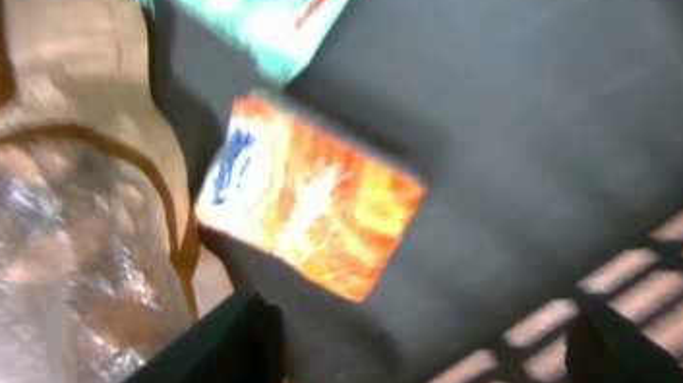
How long is the snack bag @ (304, 196) at its longest point?

It measures roughly 72 millimeters.

Before I do anything, I need to know how wide the snack bag @ (304, 196) is.

Approximately 49 millimeters.

Where along the depth axis is the snack bag @ (304, 196), counting from the camera?

Roughly 227 millimeters.

